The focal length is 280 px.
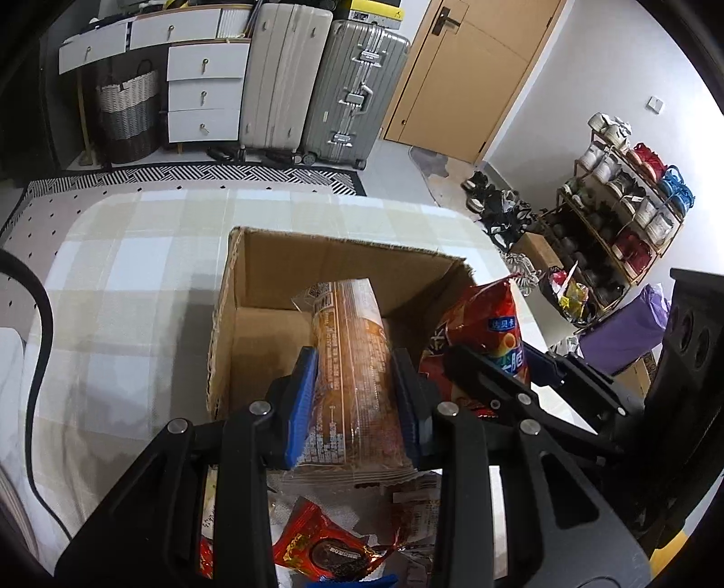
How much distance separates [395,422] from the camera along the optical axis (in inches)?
3.41

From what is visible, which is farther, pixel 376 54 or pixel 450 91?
pixel 450 91

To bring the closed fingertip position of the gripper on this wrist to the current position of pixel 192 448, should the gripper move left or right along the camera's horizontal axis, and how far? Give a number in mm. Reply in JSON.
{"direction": "left", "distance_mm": 44}

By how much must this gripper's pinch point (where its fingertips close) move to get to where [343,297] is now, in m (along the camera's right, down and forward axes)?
(-0.006, -0.028, 0.017)

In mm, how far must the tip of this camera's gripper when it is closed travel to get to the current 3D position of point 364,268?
115

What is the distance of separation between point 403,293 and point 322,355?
163 mm

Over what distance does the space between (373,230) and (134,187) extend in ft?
3.835

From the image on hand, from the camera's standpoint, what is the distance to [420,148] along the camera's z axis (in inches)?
73.03

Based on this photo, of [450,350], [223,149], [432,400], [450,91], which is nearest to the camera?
[432,400]

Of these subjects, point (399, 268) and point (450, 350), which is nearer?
point (450, 350)

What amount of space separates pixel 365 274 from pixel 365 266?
10 millimetres

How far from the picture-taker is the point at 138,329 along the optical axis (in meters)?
0.208

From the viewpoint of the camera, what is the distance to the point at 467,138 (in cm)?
183.1

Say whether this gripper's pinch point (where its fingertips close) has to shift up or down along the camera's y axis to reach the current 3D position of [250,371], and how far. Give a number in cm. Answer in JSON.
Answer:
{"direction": "down", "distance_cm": 4.5}

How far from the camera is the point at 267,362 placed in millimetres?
242

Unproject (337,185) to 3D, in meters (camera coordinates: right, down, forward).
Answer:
(-0.080, -0.457, 1.236)

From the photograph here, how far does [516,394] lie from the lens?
107 mm

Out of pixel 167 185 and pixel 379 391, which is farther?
pixel 167 185

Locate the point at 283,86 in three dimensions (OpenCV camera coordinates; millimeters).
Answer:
(-302, -844, 942)

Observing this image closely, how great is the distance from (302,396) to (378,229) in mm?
341

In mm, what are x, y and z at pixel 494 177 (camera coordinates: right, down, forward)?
(1130, -864, 1923)

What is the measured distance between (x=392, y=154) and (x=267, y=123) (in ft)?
2.822

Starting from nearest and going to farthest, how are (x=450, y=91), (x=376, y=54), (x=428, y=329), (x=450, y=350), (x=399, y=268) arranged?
(x=450, y=350), (x=399, y=268), (x=428, y=329), (x=376, y=54), (x=450, y=91)

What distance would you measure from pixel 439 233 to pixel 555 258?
1156mm

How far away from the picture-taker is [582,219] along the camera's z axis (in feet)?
3.638

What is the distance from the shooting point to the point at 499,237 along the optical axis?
1.300 m

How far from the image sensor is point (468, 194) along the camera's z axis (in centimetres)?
160.4
